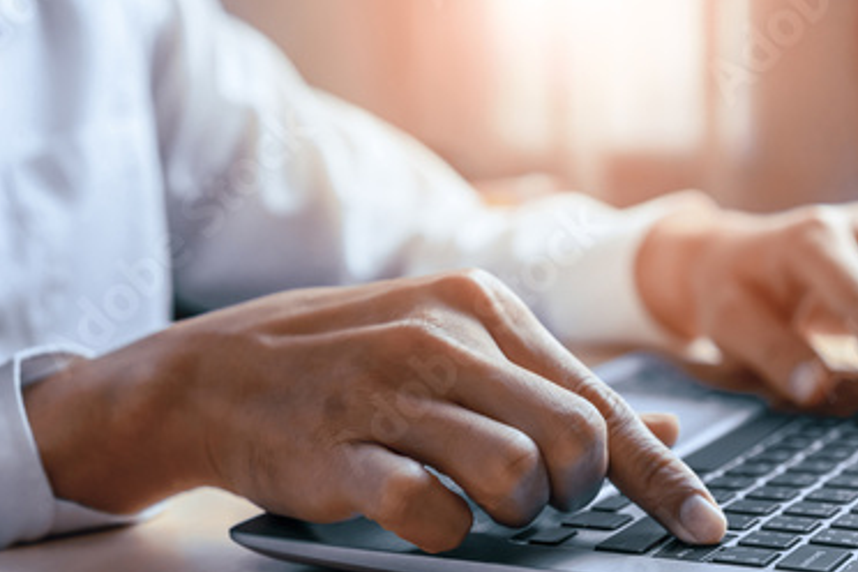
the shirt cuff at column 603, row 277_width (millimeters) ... 57
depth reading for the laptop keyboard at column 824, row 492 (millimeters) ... 629
